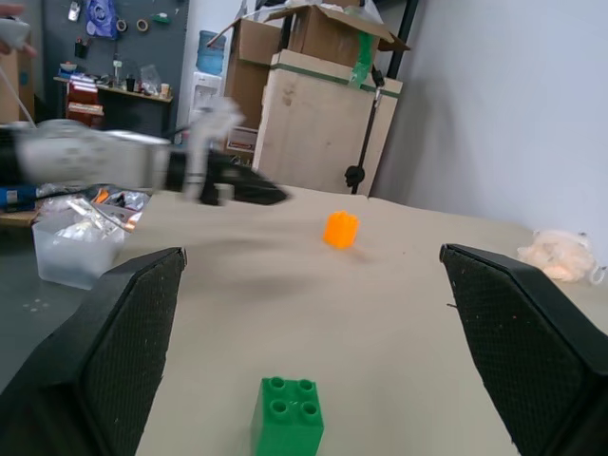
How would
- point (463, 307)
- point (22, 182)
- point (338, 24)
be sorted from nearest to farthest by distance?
point (463, 307) → point (22, 182) → point (338, 24)

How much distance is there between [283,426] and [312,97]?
3.607 ft

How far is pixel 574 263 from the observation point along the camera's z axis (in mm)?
579

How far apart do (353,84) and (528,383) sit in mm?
1195

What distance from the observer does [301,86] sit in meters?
1.139

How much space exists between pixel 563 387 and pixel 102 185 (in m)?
0.379

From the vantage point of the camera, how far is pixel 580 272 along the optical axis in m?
0.584

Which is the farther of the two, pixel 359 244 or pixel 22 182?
pixel 359 244

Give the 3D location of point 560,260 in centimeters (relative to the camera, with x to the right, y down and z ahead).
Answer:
(41.2, 5.2, 58.4)

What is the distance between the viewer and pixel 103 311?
0.066 meters

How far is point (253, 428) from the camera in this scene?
0.692ft

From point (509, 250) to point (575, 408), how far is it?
70.8cm

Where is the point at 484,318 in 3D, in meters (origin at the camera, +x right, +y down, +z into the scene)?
(0.042, 0.020, 0.083)

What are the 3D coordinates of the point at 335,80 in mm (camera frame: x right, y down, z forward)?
(115, -457, 1156)

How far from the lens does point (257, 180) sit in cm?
39.3

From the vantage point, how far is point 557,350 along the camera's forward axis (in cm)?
6.2

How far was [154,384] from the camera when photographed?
8.0cm

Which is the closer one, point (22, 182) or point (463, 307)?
point (463, 307)

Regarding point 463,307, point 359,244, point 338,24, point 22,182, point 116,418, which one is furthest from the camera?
point 338,24

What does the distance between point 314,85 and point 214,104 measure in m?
0.860

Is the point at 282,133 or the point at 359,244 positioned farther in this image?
the point at 282,133

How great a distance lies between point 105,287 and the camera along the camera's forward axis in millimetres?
73

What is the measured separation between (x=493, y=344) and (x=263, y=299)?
0.916 feet
